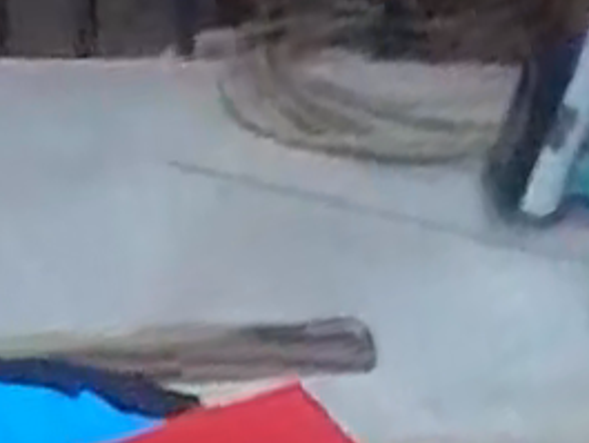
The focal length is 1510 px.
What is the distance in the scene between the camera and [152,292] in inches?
23.01

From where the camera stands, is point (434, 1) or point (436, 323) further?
point (434, 1)

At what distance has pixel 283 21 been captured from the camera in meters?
0.792

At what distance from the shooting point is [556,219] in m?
0.576

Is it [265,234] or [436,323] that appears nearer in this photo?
[436,323]

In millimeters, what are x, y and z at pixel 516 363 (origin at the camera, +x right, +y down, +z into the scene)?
(75, 48, 505)

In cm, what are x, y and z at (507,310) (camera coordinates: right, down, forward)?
(7.6, 3.2, 53.4)

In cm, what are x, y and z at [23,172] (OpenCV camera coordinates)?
(-9.6, -1.7, 54.9)

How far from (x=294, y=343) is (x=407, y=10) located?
0.344 meters

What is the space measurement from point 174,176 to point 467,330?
12.5 centimetres

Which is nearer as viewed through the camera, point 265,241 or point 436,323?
point 436,323

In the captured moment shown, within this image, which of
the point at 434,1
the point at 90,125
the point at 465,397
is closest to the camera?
the point at 465,397

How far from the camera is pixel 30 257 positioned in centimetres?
56.8

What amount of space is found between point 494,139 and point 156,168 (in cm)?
15.2

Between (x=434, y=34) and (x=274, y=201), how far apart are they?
27.8 cm

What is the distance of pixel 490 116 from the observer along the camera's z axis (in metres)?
0.643

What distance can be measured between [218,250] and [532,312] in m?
0.125

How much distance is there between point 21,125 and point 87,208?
0.042 metres

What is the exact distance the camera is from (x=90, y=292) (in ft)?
1.901

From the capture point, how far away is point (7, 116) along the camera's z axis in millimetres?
544

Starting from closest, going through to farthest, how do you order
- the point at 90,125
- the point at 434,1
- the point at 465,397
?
the point at 465,397
the point at 90,125
the point at 434,1

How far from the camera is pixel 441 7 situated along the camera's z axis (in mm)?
808

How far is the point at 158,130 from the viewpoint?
0.552 meters
